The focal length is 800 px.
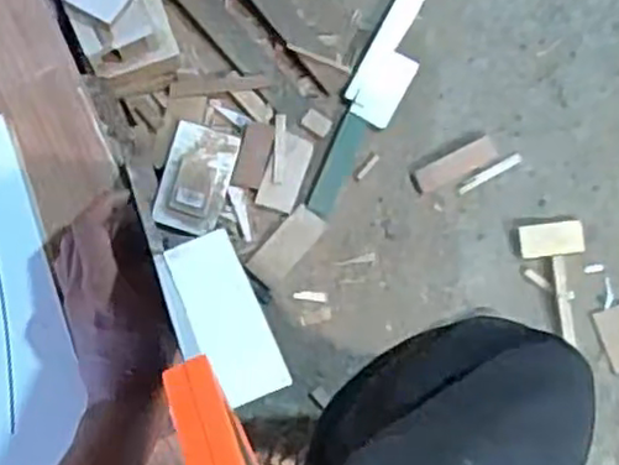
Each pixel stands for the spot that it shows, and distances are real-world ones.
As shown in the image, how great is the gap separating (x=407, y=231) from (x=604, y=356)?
352 millimetres

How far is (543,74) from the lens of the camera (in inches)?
51.04

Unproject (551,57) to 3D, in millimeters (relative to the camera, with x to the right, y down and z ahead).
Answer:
(375, -273, 1297)

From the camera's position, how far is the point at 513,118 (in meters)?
1.297

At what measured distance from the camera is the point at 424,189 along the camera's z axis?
4.208 ft

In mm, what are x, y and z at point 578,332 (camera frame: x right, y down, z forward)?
(410, 152, 1283)

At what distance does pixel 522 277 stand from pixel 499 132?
0.749ft

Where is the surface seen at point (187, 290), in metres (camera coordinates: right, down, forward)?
(-0.080, 0.038, 0.521)

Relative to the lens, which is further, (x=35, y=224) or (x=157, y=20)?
(x=157, y=20)

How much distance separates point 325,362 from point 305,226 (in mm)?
216

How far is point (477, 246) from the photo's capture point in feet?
4.220

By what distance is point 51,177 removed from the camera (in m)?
0.539

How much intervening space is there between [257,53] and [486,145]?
387 millimetres

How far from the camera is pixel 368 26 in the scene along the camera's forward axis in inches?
50.58

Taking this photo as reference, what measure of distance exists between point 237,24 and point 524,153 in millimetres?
495

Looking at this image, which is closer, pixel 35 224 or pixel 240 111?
pixel 35 224

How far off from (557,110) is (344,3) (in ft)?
1.221

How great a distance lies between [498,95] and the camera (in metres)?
1.297

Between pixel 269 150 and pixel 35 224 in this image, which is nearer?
pixel 35 224

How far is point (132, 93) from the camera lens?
1239mm

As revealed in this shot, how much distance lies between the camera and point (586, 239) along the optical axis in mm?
1291
